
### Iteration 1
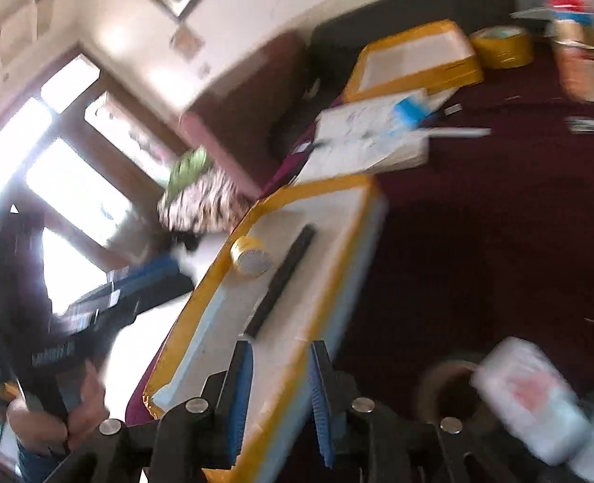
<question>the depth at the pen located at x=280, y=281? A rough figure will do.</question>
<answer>0.3 m</answer>
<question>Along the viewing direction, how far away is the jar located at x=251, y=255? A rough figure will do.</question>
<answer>0.3 m</answer>
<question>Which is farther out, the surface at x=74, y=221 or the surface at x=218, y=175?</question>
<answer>the surface at x=74, y=221</answer>

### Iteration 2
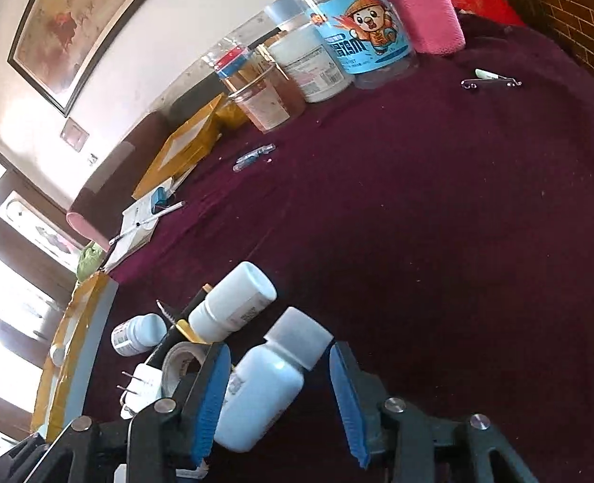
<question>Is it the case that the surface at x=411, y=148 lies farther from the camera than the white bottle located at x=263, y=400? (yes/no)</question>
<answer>yes</answer>
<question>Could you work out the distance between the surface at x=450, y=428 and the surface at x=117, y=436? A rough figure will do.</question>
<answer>0.1 m</answer>
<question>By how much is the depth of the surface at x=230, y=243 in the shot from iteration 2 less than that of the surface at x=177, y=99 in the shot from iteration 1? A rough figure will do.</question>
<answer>2.3 m</answer>
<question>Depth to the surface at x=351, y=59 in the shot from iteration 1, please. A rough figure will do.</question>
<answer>1.3 m</answer>
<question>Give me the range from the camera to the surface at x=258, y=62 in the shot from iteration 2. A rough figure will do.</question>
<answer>0.3 m</answer>
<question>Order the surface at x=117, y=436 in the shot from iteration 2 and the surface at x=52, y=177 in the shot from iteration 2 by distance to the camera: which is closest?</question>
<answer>the surface at x=117, y=436 in the shot from iteration 2</answer>
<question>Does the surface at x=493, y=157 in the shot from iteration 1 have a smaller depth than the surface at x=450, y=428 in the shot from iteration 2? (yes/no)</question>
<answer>no</answer>
